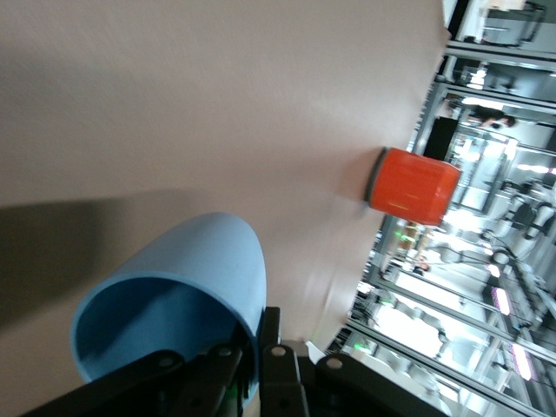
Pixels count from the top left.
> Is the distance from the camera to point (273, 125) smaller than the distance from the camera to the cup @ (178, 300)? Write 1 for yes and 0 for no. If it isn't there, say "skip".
0
